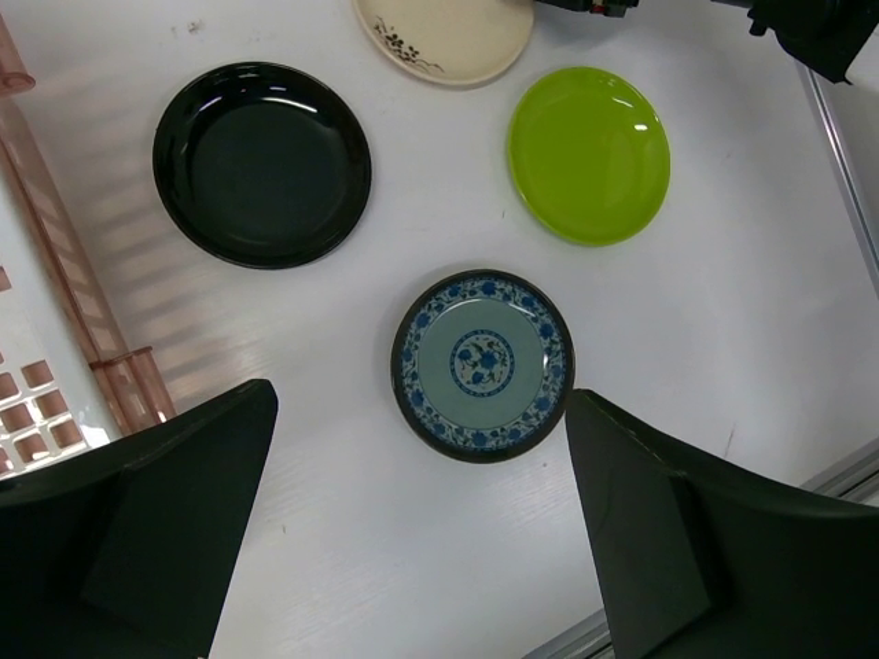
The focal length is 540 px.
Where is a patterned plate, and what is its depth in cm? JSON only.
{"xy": [484, 349], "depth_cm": 43.4}
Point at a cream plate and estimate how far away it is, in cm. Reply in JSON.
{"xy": [449, 41], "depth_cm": 43.8}
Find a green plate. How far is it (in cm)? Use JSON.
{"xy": [587, 150], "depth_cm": 46.0}
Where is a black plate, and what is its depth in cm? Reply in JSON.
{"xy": [264, 165], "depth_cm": 39.3}
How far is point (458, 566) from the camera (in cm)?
42.6
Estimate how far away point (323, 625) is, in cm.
40.1
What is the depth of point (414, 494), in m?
0.420
